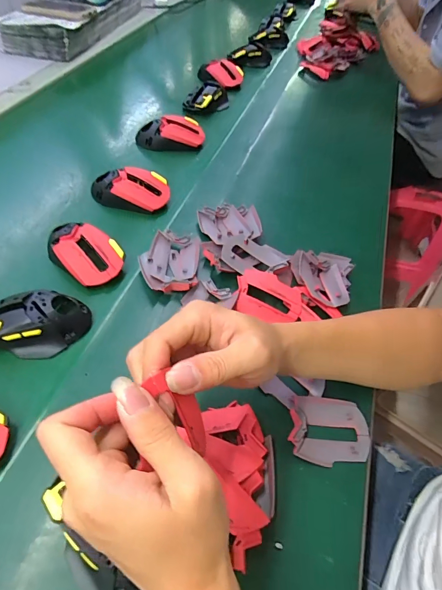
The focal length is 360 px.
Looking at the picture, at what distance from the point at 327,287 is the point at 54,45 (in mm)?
784

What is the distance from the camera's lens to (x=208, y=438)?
314 mm

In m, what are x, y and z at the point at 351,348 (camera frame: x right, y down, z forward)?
(0.121, 0.049, 0.336)

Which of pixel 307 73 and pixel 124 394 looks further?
pixel 307 73

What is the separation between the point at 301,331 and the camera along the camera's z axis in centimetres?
30.1

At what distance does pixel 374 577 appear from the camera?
36.1 centimetres

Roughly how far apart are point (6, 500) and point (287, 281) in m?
0.362

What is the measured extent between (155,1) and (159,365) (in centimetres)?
126.2

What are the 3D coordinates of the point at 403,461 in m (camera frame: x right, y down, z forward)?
(0.231, 0.210, 0.458)

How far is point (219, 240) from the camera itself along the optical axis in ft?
1.553

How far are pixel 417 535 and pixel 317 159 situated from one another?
0.583 m

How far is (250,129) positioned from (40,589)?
2.313 feet

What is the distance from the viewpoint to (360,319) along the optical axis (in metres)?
0.356

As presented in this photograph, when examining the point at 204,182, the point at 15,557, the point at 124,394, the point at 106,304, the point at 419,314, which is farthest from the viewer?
the point at 204,182

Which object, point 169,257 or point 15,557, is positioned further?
point 169,257

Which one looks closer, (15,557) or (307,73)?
(15,557)

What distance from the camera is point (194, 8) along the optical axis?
1.155m

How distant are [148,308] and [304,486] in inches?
10.02

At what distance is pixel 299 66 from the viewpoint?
882mm

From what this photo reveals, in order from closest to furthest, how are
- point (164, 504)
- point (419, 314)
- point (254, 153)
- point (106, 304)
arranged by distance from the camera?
point (164, 504)
point (419, 314)
point (106, 304)
point (254, 153)

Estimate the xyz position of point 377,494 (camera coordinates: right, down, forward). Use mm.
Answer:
(182, 232, 423)

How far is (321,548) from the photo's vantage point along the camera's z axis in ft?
0.981

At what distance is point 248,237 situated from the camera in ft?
1.570
